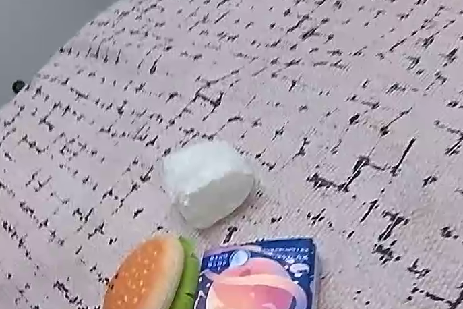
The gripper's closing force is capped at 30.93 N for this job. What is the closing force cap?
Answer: 30.93 N
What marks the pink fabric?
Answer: It has broken, dark crisscrossing lines that look like dashes.
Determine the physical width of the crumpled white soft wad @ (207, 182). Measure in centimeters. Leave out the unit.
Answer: 4.4
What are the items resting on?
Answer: They are on a pale pink fabric surface with dark markings.
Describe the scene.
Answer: A crumpled white lump sits on patterned fabric. Near the bottom edge are a toy-like burger with a seeded bun and a dark blue packet with a pink picture, both partly cut off. A plain grey area shows in the top left corner.
